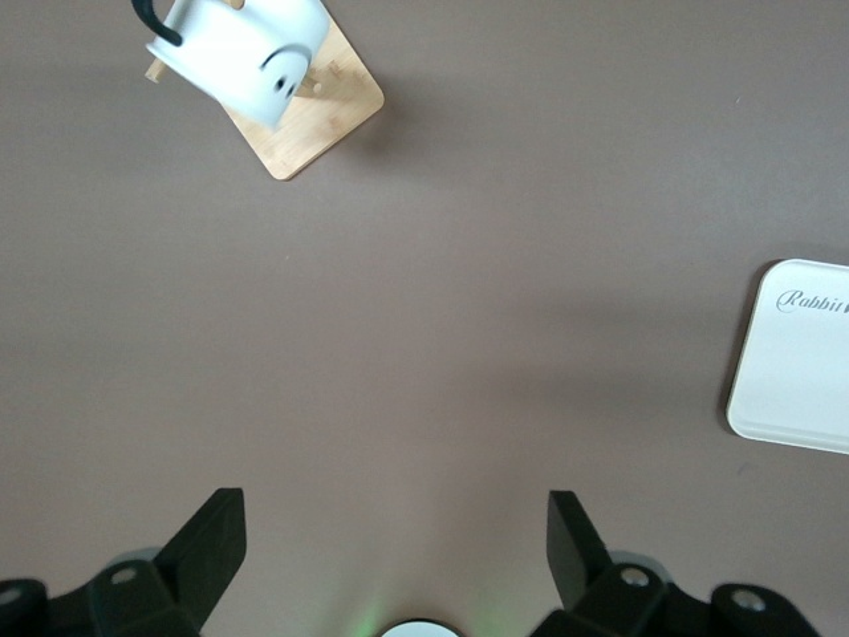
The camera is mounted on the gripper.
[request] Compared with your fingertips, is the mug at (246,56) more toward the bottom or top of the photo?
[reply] top
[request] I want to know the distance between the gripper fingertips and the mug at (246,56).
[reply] 28.9 cm
